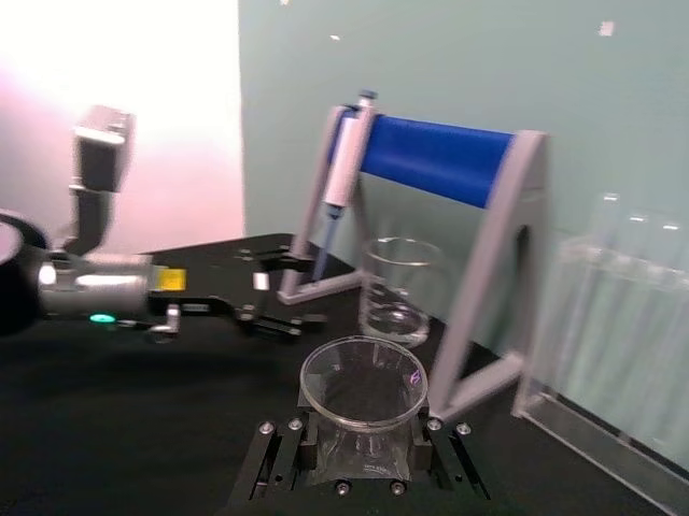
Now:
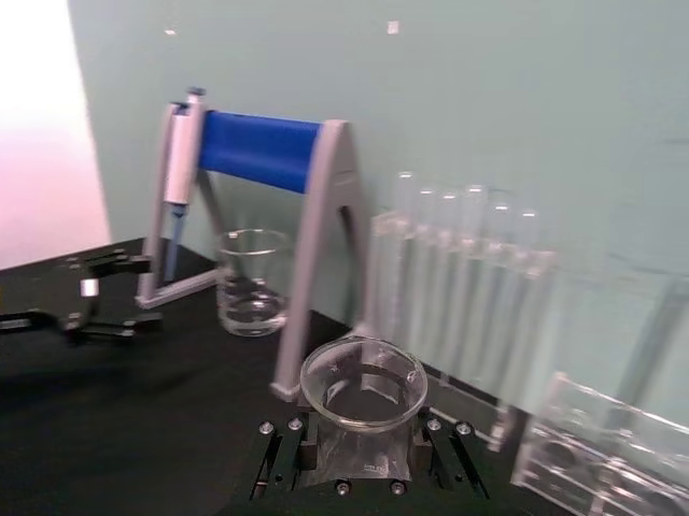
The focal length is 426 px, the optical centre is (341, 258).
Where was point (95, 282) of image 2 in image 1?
[266, 276]
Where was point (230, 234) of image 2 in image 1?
[380, 240]
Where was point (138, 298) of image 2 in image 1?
[280, 293]
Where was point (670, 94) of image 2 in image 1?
out of view
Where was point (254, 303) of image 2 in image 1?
[394, 314]
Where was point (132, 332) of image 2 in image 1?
[299, 332]
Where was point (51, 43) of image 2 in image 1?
[221, 49]
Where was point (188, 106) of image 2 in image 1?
[360, 109]
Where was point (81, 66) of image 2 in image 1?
[242, 70]
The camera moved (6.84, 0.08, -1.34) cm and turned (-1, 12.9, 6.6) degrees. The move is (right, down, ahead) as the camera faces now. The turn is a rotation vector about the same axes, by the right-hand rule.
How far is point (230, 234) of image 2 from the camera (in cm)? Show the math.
In image 1: (380, 240)
Lens distortion: small
With the camera's turn undone = (380, 240) rotated by (1, -12.9, -6.6) degrees = (281, 234)
Parallax in x = 281 - 230 = 51 px
Pixels from centre = 281 - 341 = -60 px
Depth = (focal length * move right - pixels from centre * move ahead) / parallax = (426 * 6.84 - (-60) * (-1.34)) / 51 = (2913.84 - 80.4) / 51 = 2833.44 / 51 = 55.6 cm
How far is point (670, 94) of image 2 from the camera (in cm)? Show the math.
In image 1: out of view, so can't triangulate
Depth by eye ≈ 28.9 cm
